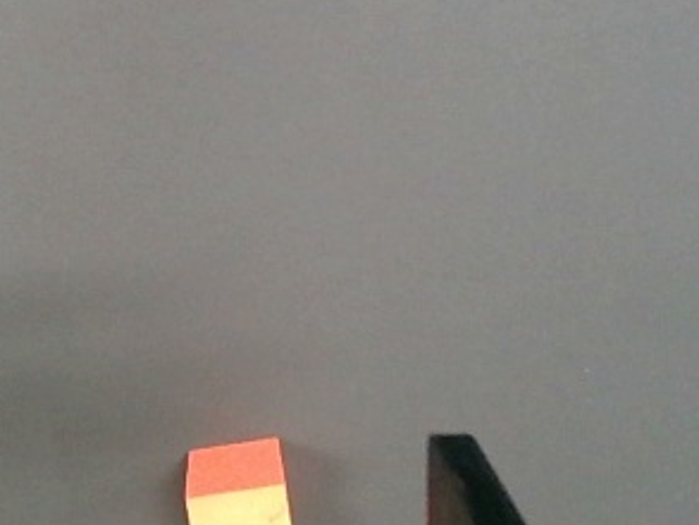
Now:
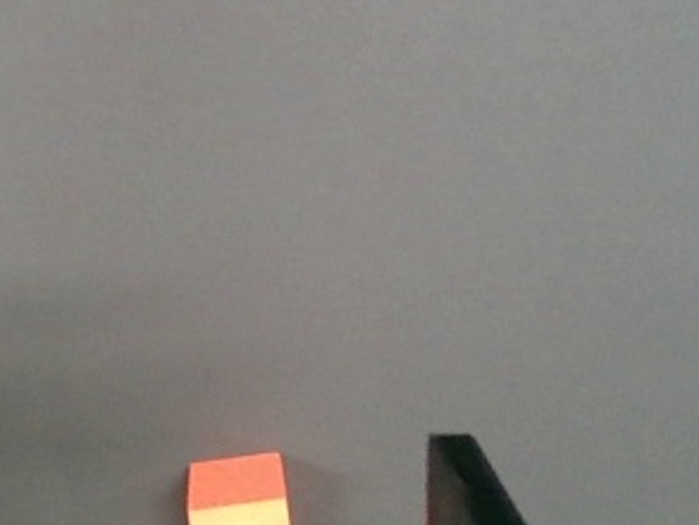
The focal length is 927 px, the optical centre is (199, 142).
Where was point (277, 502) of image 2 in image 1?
[276, 488]
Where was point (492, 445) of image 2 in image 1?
[492, 434]
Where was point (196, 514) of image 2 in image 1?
[195, 501]
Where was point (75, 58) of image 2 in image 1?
[61, 43]
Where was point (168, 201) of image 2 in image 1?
[159, 187]
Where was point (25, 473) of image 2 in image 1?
[21, 464]
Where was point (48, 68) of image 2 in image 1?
[35, 54]
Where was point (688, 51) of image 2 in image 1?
[687, 23]
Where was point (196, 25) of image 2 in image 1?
[184, 7]
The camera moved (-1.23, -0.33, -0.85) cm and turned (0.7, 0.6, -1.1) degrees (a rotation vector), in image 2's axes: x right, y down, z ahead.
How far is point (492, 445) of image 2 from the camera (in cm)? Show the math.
Match in image 1: (492, 434)
Lens distortion: small
Without the rotation = (492, 434) rotated by (-0.7, -0.6, 1.1) degrees = (477, 451)
Disparity in x = 477 - 492 = -15 px
Pixels from centre = 477 - 199 = 278 px
Depth = (focal length * move right - pixels from centre * move ahead) / disparity = (927 * (-1.23) - 278 * (-0.85)) / (-15) = (-1140.21 - (-236.3)) / (-15) = -903.91 / (-15) = 60.3 cm
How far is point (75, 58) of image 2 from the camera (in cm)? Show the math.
Match in image 1: (61, 43)
Lens distortion: small
Without the rotation = (61, 43) rotated by (-0.7, -0.6, 1.1) degrees = (53, 52)
Disparity in x = 53 - 75 = -22 px
Pixels from centre = 53 - 199 = -146 px
Depth = (focal length * move right - pixels from centre * move ahead) / disparity = (927 * (-1.23) - (-146) * (-0.85)) / (-22) = (-1140.21 - 124.1) / (-22) = -1264.31 / (-22) = 57.5 cm
